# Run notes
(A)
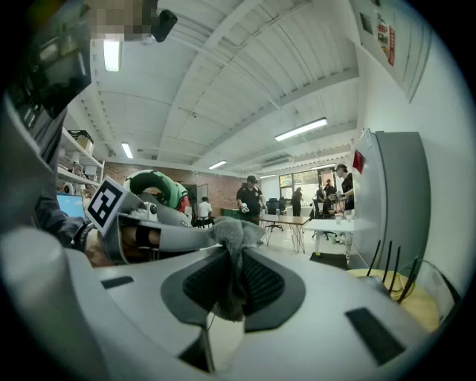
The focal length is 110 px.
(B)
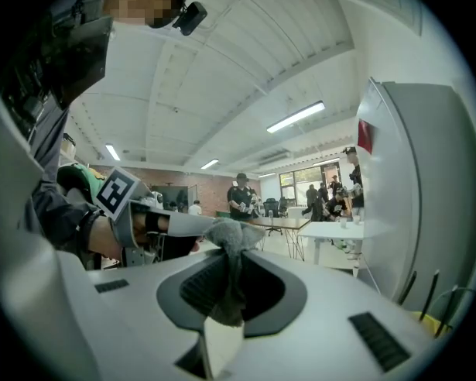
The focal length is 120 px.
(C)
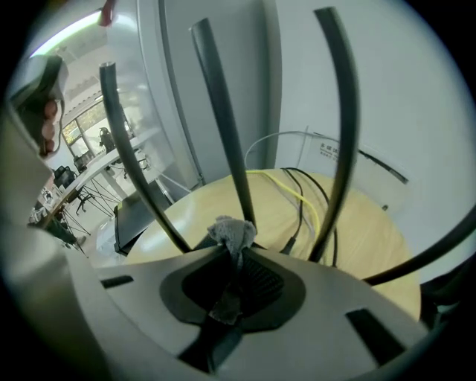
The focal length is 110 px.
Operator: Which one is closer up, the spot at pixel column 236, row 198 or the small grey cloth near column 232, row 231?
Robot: The small grey cloth near column 232, row 231
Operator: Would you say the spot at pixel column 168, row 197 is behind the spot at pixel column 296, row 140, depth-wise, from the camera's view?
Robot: Yes
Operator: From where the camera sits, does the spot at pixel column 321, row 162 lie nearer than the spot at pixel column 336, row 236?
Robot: No
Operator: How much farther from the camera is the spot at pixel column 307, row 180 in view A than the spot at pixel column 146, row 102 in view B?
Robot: 10.0 feet
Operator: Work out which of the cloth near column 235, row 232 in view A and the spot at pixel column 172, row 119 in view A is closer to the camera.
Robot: The cloth near column 235, row 232 in view A
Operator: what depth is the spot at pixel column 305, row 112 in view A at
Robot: 6.6 feet
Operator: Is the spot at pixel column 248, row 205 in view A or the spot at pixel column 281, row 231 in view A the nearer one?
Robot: The spot at pixel column 248, row 205 in view A
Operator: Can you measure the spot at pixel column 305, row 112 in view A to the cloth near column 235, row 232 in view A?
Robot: 9.8 feet
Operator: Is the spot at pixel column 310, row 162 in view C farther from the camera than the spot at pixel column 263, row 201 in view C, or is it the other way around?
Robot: The spot at pixel column 310, row 162 in view C
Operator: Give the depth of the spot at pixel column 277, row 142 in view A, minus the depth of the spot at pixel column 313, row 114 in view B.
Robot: 4.2 feet
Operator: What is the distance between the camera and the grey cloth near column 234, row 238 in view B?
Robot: 0.3 feet
